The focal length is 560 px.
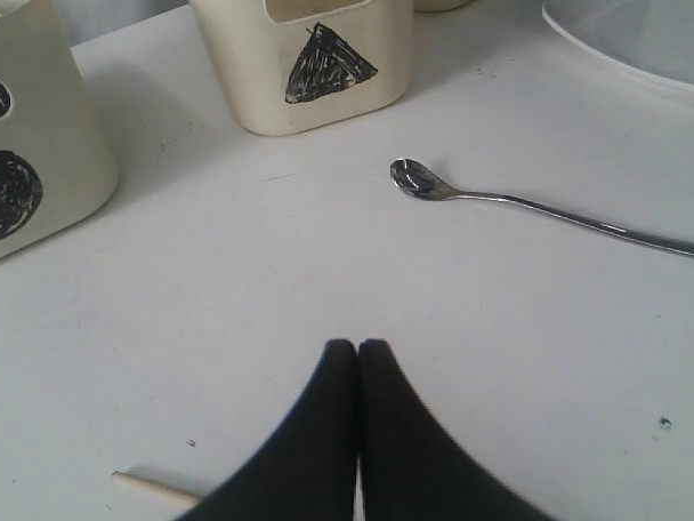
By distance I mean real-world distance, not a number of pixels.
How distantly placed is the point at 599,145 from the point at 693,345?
0.173m

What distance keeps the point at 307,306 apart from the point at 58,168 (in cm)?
19.1

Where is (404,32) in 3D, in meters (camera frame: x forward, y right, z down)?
(0.435, 0.045, -0.179)

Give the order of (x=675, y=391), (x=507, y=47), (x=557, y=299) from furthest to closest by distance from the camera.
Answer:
(x=507, y=47) → (x=557, y=299) → (x=675, y=391)

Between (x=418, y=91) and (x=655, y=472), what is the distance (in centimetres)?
34.9

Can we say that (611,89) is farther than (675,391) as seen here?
Yes

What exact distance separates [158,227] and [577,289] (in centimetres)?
26.8

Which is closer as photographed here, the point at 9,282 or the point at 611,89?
the point at 9,282

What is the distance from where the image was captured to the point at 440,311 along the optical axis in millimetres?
299

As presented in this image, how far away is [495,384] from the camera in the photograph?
263 millimetres

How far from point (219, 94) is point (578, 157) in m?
0.322

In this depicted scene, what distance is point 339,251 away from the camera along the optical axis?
344mm

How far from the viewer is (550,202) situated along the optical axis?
0.352m

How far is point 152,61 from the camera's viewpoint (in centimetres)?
60.1

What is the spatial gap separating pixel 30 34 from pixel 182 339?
0.626 feet

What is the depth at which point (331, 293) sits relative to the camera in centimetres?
31.9

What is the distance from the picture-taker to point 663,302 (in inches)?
11.24

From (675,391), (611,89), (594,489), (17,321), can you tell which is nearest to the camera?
(594,489)

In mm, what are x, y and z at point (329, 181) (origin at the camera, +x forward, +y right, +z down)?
(400, -13, -57)

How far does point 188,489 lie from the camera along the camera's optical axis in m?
0.247

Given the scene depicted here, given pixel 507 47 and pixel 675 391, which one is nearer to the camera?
pixel 675 391

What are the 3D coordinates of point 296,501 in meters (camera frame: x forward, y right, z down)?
(0.066, -0.006, 0.027)

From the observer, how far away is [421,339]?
0.942 feet
